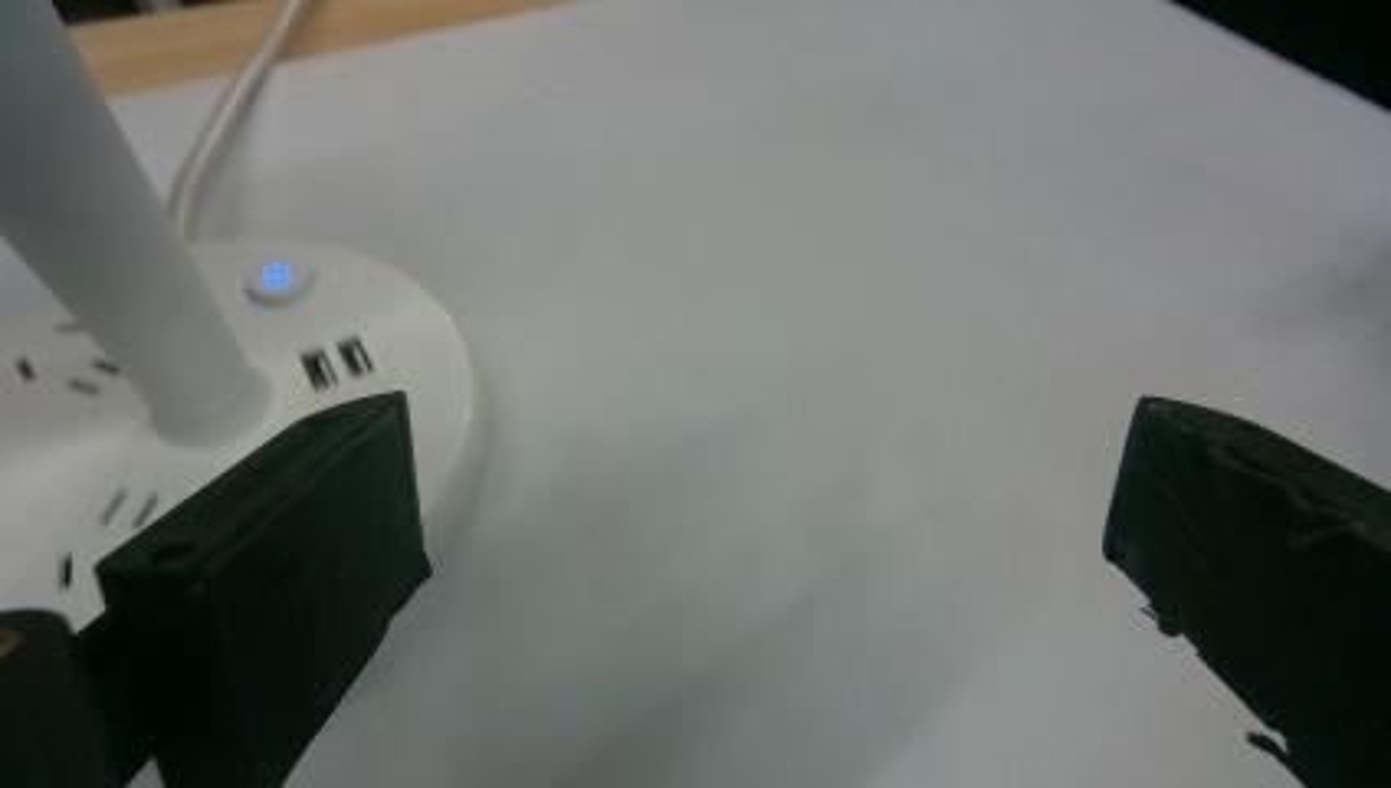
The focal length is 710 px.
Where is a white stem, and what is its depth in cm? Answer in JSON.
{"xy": [119, 247], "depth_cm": 11.8}
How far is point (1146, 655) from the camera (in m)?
0.194
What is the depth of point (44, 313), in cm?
17.0
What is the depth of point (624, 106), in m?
0.307
